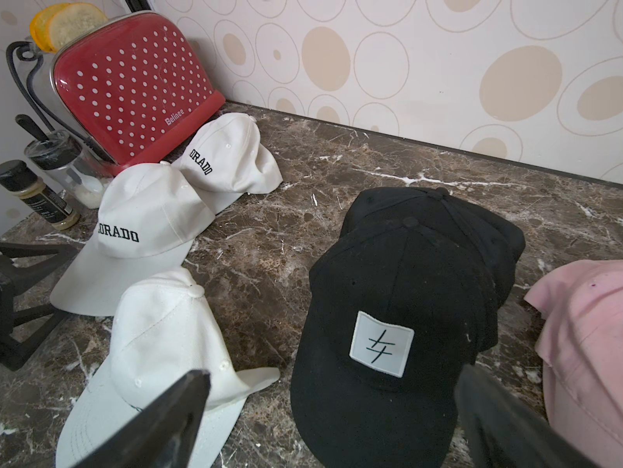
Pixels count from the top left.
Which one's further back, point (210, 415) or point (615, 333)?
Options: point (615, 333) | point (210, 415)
point (210, 415)
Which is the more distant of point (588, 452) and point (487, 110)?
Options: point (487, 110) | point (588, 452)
point (487, 110)
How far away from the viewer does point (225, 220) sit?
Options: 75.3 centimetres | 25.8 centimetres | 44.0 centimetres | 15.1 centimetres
44.0 centimetres
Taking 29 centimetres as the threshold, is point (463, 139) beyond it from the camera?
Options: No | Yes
Yes
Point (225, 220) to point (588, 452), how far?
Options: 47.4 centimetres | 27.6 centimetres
47.4 centimetres
